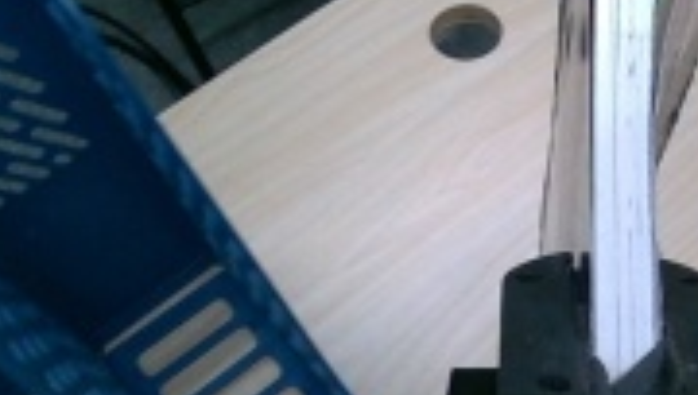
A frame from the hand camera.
[request] Estimate the distance between the camera and pixel (447, 342). Give it in cm. Round it. Spell it out.
[reply] Forty-seven centimetres
[request] Are the camera and pixel (494, 168) separated by more than 80 centimetres? Answer yes or no.
[reply] No
[request] Is pixel (595, 389) less than 20 centimetres out from the lens? Answer yes or no.
[reply] Yes
[request] Can you tell how far pixel (552, 303) is from the camera? Give it in cm. Round it. Spell it out.
[reply] Ten centimetres
[request] What's the straight distance from pixel (145, 40) over to pixel (316, 172)? Give it in cm. Round it. Spell it out.
[reply] One hundred three centimetres
[request] Depth reading at pixel (145, 40)? Give it in cm. Round it. Spell it out.
[reply] One hundred fifty-one centimetres
